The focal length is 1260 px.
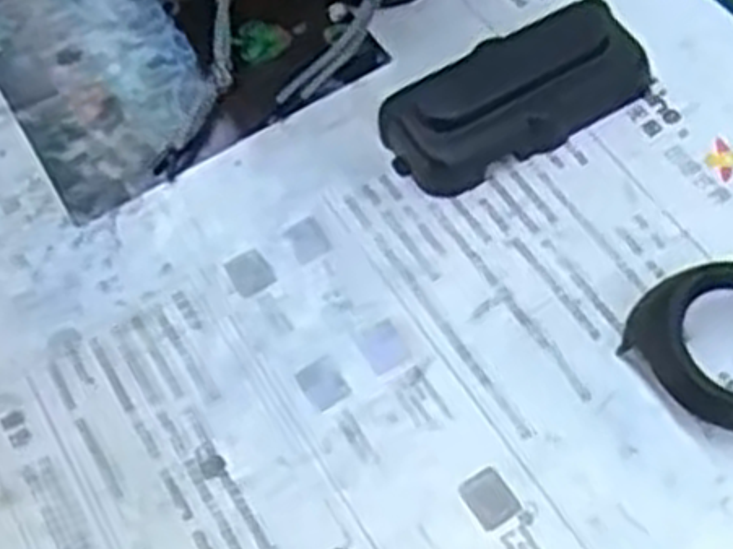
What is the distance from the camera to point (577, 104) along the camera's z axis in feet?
1.619

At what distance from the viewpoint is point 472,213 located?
1.594 ft

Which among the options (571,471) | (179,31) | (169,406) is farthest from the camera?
(179,31)

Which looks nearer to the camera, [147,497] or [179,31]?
[147,497]

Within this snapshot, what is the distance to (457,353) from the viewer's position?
1.491 feet

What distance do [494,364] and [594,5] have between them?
0.163 metres

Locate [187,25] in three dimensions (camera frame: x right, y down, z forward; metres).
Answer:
(-0.080, -0.113, 0.583)

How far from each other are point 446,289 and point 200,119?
14.0cm

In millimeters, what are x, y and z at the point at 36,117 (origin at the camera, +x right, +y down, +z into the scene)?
(-138, -67, 557)

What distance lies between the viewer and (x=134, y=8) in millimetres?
589

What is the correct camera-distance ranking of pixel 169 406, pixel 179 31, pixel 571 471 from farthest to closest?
pixel 179 31 > pixel 169 406 > pixel 571 471

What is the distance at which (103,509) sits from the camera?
446 millimetres

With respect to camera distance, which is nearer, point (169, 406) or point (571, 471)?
point (571, 471)

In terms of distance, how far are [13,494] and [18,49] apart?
220 millimetres

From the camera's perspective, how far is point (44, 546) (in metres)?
0.444

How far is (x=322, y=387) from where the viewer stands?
458mm

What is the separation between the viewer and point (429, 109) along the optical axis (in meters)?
0.492

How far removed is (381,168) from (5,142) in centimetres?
16.3

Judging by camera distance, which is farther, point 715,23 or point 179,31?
point 179,31

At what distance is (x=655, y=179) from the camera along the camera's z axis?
1.563 ft

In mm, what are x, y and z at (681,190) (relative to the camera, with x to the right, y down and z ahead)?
(120, -32, 470)

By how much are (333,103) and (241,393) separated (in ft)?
0.448

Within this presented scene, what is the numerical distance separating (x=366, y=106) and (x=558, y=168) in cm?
8.8
